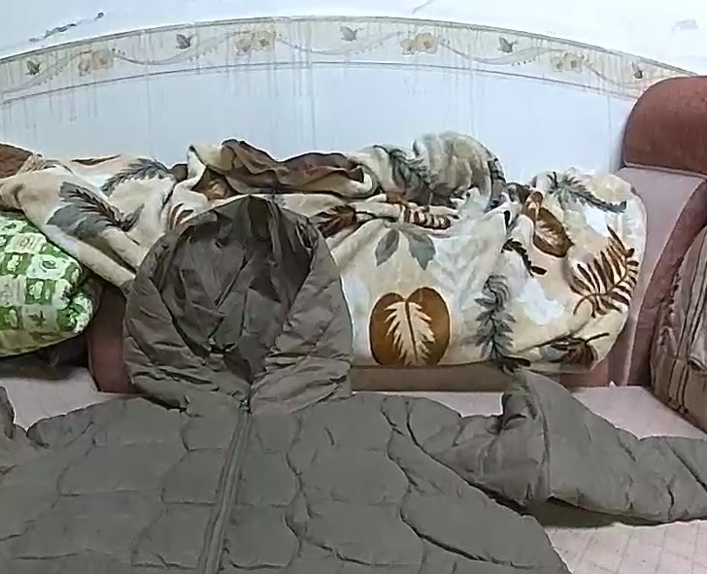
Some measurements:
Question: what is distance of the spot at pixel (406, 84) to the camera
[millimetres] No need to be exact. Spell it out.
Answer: one thousand eighty-six millimetres

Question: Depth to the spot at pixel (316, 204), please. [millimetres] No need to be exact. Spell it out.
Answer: eight hundred ninety-six millimetres

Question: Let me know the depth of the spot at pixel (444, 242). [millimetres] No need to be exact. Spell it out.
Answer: eight hundred seventy-six millimetres

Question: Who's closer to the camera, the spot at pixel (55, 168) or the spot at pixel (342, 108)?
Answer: the spot at pixel (55, 168)

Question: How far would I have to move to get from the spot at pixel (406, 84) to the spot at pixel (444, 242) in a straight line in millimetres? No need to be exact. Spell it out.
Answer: three hundred eighty-two millimetres

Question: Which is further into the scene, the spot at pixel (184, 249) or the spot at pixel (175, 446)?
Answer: the spot at pixel (184, 249)

